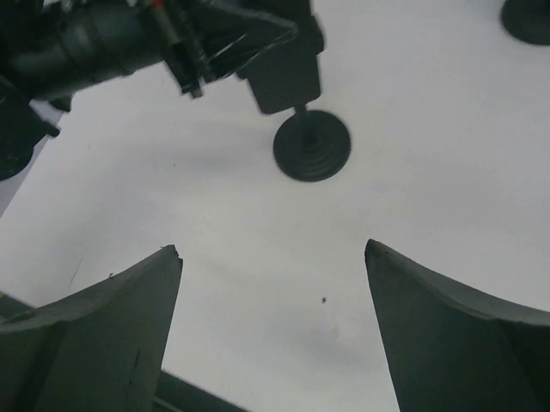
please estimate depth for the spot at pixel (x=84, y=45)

22.1 cm

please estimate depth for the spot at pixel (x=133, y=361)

10.0 cm

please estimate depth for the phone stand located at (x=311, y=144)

46.9 cm

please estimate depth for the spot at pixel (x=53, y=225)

54.9 cm

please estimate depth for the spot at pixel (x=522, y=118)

42.6 cm

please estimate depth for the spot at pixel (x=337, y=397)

36.5 cm

